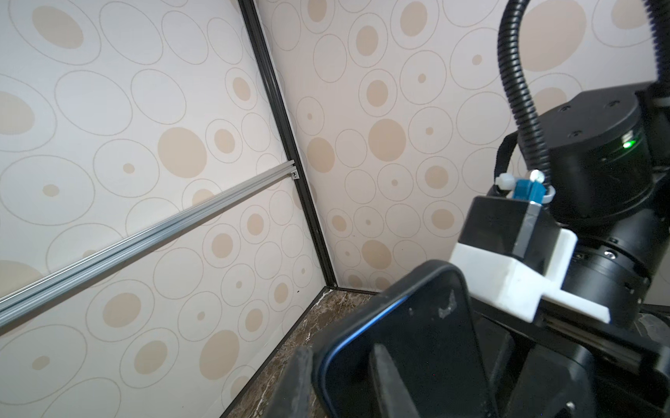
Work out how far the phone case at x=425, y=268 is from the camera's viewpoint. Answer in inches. Around 4.3 in.
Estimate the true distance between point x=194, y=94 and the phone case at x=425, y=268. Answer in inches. Around 27.2 in.
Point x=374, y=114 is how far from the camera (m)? Around 0.685 m.
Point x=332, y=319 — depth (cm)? Around 78.4 cm.
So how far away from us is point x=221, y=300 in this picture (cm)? Around 65.8 cm.
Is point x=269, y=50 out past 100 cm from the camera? No.
